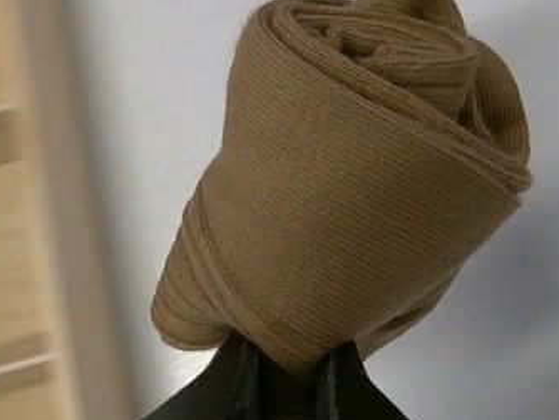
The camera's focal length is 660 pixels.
Determine whether point (516,40) is located at a distance greater than 410 mm from the camera.
No

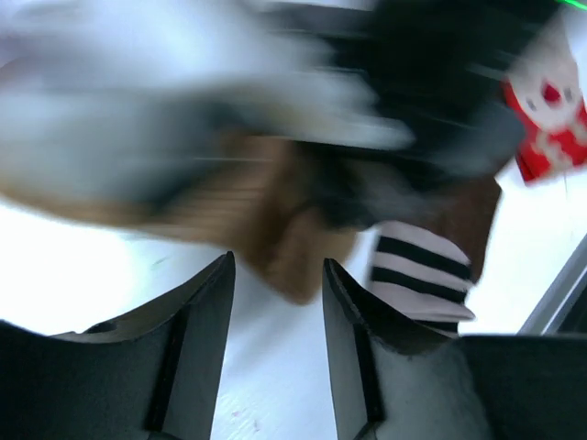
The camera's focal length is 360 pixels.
Determine whether point (464,230) is located at a distance greater than 600 mm from the camera.
No

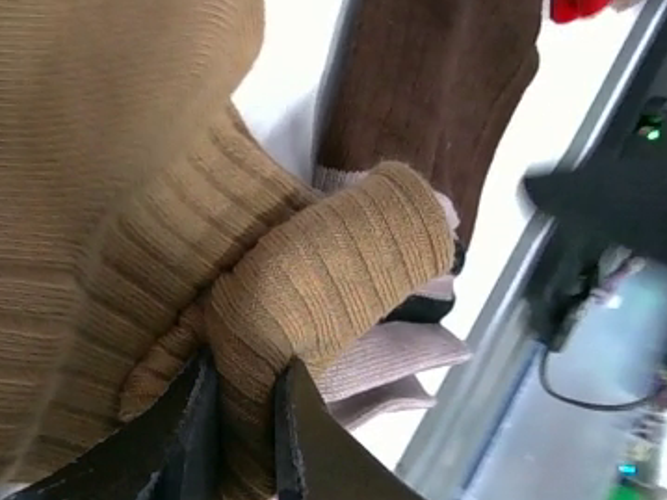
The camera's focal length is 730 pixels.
Determine whether point (95,181) is located at a distance greater than 200 mm from the camera.
No

